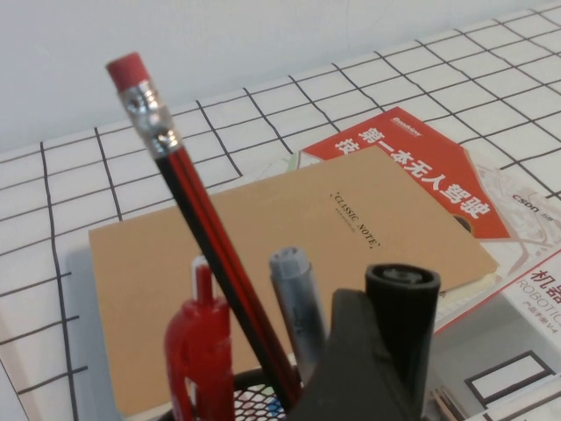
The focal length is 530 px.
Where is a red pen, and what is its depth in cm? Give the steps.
Pixel: (200, 352)
Edges: (163, 341), (230, 338)
Apparent span = sqrt((230 - 163)^2 + (341 - 338)^2) = 67 px
Actual span: about 1.6 cm
Depth = focal length * actual span / apparent span = 530 * 1.6 / 67 = 12.7 cm
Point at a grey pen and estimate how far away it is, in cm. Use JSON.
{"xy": [298, 299], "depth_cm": 12.5}
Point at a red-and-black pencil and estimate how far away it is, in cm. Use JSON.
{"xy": [188, 211], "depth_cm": 11.5}
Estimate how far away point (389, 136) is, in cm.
40.9
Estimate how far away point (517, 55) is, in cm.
51.9
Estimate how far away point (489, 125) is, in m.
0.44
